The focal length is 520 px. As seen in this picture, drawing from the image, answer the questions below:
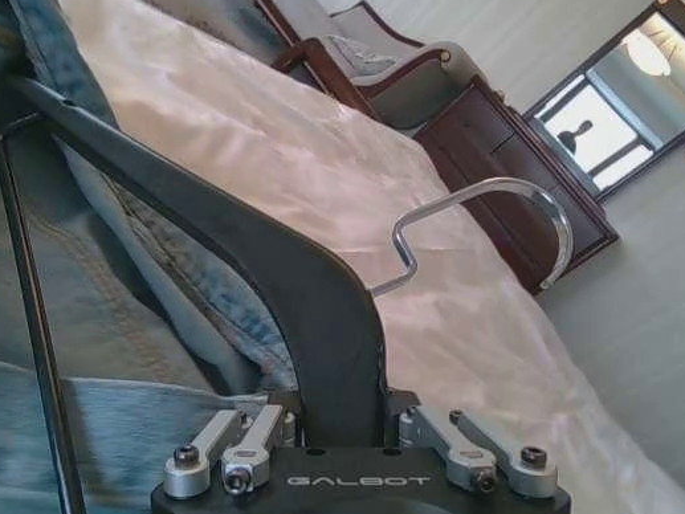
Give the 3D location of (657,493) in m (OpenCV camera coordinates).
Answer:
(0.646, 0.486, 1.063)

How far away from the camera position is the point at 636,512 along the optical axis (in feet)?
3.079

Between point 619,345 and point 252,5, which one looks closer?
point 619,345

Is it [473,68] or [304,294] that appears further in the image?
[473,68]

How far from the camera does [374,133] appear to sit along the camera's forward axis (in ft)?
4.009

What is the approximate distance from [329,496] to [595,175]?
3347 mm

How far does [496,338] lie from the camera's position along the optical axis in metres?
0.964

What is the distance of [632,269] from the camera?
3018 mm

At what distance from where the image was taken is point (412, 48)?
3.483m

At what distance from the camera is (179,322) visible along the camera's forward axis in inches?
14.09

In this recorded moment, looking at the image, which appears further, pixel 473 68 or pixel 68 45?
pixel 473 68

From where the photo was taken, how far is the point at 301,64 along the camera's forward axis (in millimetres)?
1753

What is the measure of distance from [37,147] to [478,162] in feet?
9.099

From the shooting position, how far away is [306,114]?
0.948 meters

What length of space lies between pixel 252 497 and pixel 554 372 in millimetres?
1153

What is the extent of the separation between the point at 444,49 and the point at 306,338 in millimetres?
2834

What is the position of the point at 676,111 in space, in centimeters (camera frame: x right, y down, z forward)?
(178.6, -77.5, 289.0)
